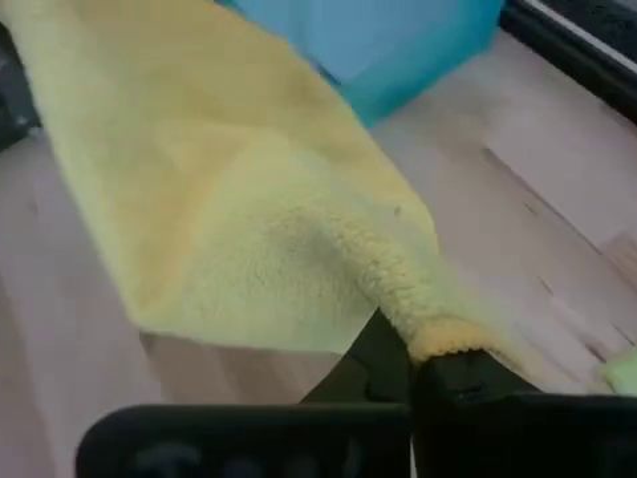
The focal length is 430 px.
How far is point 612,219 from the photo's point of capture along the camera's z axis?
284 millimetres

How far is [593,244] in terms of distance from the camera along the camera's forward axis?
0.28 m

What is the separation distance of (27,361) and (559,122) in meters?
0.46

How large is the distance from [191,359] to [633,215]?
33.1 centimetres

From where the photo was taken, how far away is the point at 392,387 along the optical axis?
63 millimetres

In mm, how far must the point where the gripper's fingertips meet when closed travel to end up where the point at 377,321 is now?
20

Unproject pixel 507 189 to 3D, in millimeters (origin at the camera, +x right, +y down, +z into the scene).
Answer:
(142, -37, 314)

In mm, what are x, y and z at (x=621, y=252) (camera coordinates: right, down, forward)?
(205, 9, 273)

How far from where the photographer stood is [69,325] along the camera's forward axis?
0.36 m

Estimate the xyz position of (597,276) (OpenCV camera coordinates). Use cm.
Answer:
(18.6, 2.5, 27.1)

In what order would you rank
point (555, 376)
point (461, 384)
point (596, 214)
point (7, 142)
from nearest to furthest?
1. point (461, 384)
2. point (555, 376)
3. point (596, 214)
4. point (7, 142)

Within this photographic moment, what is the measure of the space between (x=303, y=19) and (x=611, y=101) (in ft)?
0.94

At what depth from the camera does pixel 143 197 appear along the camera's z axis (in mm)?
154

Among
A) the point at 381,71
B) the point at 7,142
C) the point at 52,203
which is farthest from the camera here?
the point at 7,142

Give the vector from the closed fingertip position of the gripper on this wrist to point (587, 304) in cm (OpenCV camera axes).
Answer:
(15.6, 2.3, 15.8)

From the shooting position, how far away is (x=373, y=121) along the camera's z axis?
1.192 feet

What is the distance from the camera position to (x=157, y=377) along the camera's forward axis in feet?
1.06

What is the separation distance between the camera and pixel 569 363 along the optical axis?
0.838ft

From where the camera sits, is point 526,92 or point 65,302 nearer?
point 526,92

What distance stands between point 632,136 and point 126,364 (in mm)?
418

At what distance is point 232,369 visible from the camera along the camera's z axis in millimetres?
311

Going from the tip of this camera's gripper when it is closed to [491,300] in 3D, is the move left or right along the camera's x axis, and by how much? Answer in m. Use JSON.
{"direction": "right", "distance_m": 0.098}

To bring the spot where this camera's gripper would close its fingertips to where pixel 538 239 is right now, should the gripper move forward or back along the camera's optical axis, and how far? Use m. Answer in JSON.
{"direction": "forward", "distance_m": 0.184}

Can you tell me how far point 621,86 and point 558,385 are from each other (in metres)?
0.23

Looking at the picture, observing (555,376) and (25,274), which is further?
(25,274)

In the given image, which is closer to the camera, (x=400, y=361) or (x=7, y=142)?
(x=400, y=361)

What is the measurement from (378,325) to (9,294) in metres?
0.41
